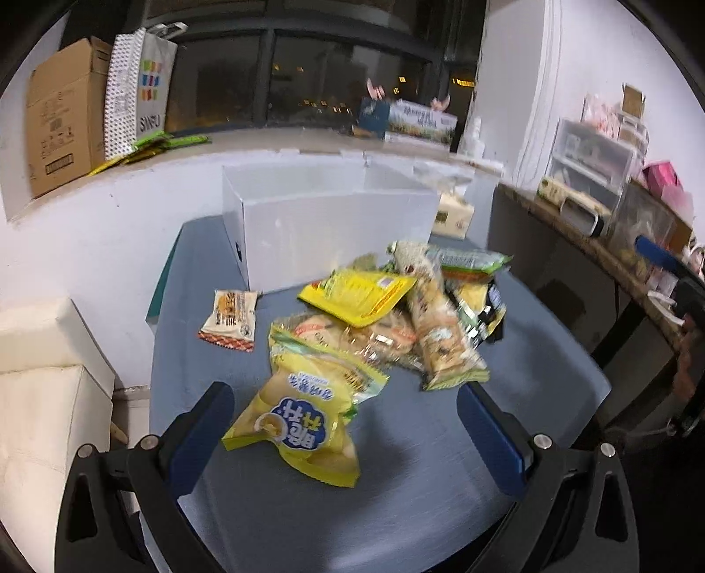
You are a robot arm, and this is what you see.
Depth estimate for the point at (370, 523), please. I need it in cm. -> 15 centimetres.
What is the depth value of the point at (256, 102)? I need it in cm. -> 75 centimetres.
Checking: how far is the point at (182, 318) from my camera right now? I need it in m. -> 0.27 metres.
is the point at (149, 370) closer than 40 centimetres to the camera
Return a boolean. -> False
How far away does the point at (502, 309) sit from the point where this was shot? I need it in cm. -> 29 centimetres.
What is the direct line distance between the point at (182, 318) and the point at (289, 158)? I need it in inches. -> 14 inches.
